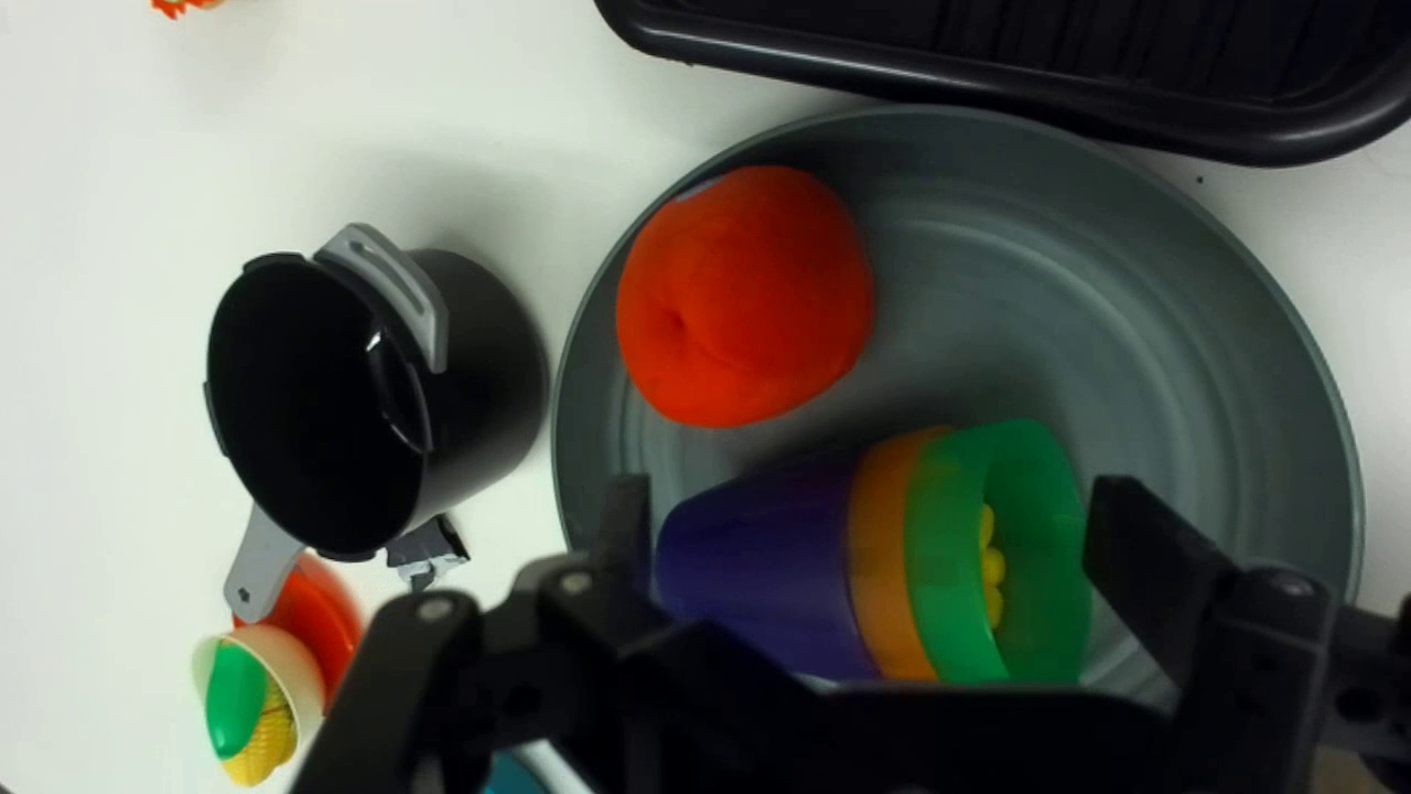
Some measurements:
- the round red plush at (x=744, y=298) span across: 8 cm.
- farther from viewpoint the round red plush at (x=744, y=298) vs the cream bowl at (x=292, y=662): The cream bowl.
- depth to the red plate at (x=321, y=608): 45 cm.
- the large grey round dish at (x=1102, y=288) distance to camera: 24 cm.
